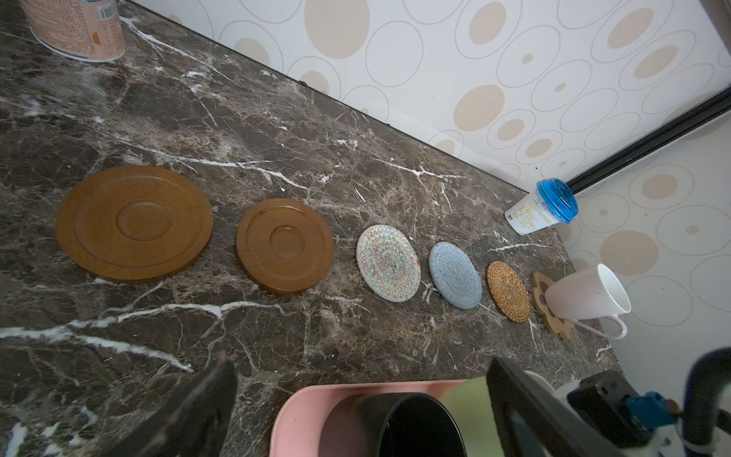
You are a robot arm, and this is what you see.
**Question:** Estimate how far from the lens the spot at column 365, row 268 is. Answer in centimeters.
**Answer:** 33.0 cm

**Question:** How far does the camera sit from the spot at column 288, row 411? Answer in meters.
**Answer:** 0.218 m

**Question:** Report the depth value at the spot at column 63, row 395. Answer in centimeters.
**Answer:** 17.2 cm

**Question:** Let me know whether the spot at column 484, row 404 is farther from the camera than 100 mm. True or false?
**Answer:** True

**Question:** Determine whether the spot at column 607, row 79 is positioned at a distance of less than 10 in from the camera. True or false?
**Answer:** False

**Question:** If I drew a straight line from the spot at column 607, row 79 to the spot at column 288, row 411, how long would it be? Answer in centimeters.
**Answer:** 75.8 cm

